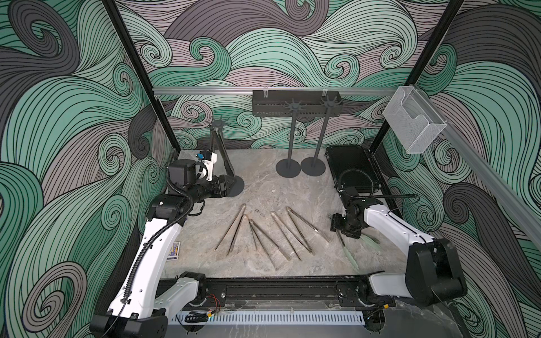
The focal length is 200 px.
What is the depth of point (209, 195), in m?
0.606
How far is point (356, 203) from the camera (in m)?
0.646
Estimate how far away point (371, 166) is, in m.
1.198
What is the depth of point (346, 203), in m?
0.733
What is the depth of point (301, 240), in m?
0.881
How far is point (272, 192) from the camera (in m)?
1.048
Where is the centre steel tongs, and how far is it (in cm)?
(260, 237), 89.6 cm
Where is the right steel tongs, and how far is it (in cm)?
(274, 221), 94.2 cm
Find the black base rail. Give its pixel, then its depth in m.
(352, 290), 0.755 m
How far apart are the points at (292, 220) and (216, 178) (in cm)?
47.2
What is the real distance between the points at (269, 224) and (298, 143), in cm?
54.5
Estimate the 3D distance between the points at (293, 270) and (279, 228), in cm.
17.9
